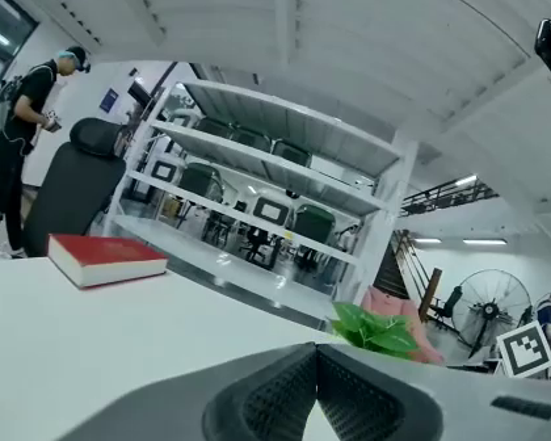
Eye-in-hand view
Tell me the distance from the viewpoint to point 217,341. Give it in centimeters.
approx. 32.2 centimeters
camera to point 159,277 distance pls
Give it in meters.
approx. 0.489 meters
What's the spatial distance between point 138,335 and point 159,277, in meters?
approx. 0.252 meters
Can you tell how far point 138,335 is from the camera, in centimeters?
approx. 25.6 centimeters
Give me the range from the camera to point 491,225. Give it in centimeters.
approx. 260.6 centimeters
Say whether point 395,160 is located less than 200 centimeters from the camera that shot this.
yes
